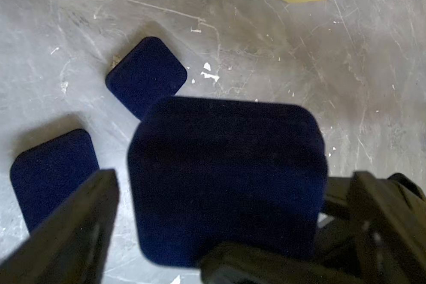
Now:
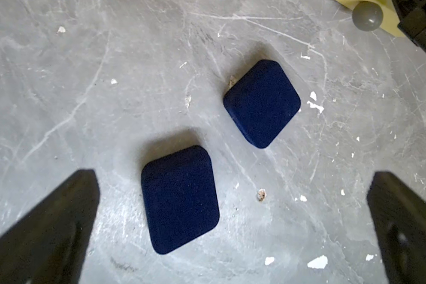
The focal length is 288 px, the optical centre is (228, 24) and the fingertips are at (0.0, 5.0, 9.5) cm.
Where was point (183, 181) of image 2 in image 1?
[60, 165]
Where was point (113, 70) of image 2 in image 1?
out of view
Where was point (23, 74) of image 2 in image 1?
out of view
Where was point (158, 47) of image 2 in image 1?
[21, 35]
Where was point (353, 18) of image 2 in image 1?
out of view
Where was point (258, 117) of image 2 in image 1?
[141, 93]
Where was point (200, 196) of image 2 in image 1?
[81, 177]
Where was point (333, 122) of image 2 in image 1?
[230, 89]
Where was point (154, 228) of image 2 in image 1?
[28, 214]
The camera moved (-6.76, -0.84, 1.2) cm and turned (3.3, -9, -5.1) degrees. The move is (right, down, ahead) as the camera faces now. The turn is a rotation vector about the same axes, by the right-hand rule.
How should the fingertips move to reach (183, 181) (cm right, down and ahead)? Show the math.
Same point in image 1: (60, 165)
Lens distortion: small
Without the rotation = (60, 165) rotated by (-3.3, 9, 5.1) degrees = (101, 161)
Shift in x = 101 - 183 = -82 px
Pixels from centre = 101 - 228 = -127 px
Depth = (focal length · move right - pixels from centre · move ahead) / shift = (288 · (-6.76) - (-127) · 1.2) / (-82) = (-1946.88 - (-152.4)) / (-82) = -1794.48 / (-82) = 21.9 cm
Right of the camera ≈ -3.4 cm
Down from the camera ≈ 11.2 cm
Offset = (right, down, depth) - fingertips = (-3.4, 11.2, 21.9) - (0.0, 5.0, 9.5) = (-3.4, 6.2, 12.4) cm
Between the fingers? no
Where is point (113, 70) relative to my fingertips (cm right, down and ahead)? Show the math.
Same point in image 1: out of view, so can't triangulate
Depth by eye ≈ 21.8 cm
Right of the camera ≈ -8.7 cm
Down from the camera ≈ 3.3 cm
Offset = (right, down, depth) - fingertips = (-8.7, 3.3, 21.8) - (0.0, 5.0, 9.5) = (-8.7, -1.7, 12.3) cm
Between the fingers? no
